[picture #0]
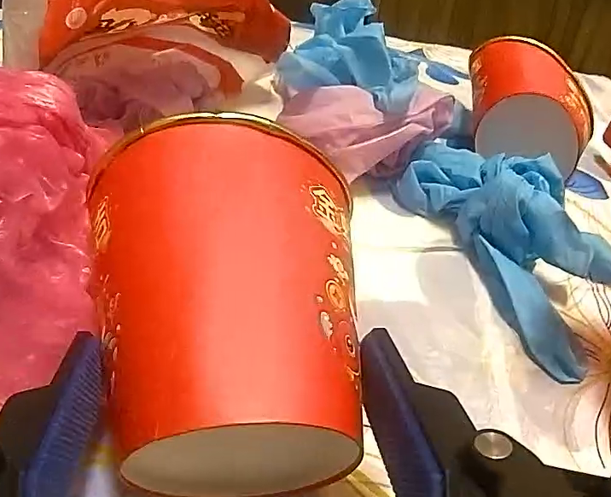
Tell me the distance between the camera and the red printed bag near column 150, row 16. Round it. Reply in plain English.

19 centimeters from the camera.

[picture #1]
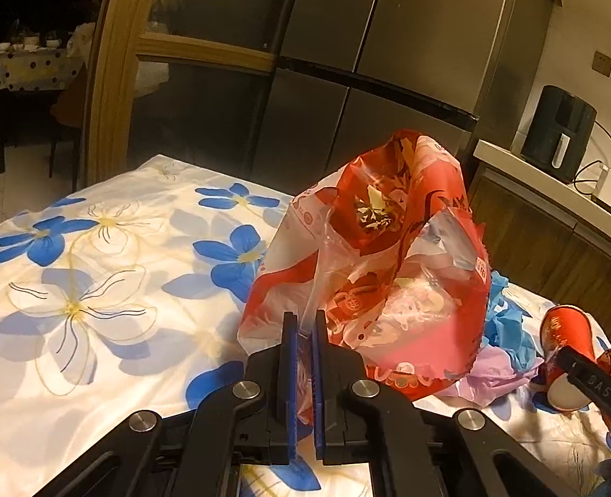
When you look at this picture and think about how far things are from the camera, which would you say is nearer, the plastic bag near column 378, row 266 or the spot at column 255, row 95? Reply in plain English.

The plastic bag near column 378, row 266, it seems.

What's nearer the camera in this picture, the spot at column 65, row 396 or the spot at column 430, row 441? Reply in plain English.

The spot at column 430, row 441 is closest.

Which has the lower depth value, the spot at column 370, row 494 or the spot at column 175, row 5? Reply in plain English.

The spot at column 370, row 494 is the nearer one.

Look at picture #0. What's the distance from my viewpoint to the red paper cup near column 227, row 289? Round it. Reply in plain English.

10 centimeters or so.

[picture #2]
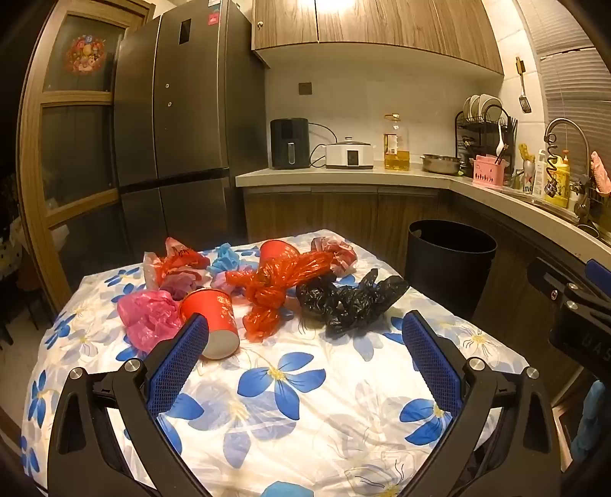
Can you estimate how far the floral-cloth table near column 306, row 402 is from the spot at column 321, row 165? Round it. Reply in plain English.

134 centimeters or so.

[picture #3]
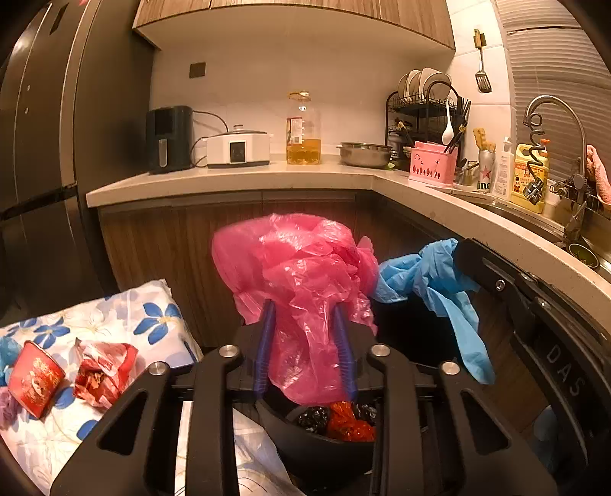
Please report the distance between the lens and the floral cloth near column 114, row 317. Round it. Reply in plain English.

Estimated at 29 centimeters.

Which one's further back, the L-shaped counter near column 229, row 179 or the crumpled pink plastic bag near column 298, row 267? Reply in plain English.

It would be the L-shaped counter.

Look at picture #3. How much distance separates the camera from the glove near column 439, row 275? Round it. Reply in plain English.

Roughly 12 centimeters from the viewpoint.

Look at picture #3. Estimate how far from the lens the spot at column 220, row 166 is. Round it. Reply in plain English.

85 centimeters or so.

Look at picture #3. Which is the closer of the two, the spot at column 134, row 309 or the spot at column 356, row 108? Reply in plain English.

Going with the spot at column 134, row 309.

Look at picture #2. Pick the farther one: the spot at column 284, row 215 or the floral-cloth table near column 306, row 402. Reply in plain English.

The spot at column 284, row 215 is farther.

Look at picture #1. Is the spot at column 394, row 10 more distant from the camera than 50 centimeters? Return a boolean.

True

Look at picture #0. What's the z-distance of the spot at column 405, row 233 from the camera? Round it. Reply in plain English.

21 centimeters or so.

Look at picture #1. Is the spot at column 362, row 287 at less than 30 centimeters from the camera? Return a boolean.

True

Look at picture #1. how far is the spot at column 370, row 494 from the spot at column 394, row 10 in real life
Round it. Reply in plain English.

About 98 centimeters, straight-line.

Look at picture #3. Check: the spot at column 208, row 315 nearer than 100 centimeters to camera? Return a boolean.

True

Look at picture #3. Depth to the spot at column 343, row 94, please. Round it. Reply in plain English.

Roughly 106 centimeters.

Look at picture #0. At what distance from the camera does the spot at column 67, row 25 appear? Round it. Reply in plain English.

That's 15 centimeters.

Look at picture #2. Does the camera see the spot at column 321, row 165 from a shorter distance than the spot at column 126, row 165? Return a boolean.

False

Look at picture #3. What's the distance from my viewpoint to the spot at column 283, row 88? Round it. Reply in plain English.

That's 101 centimeters.

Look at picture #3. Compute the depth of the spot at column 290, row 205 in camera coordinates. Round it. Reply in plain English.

I'd estimate 71 centimeters.

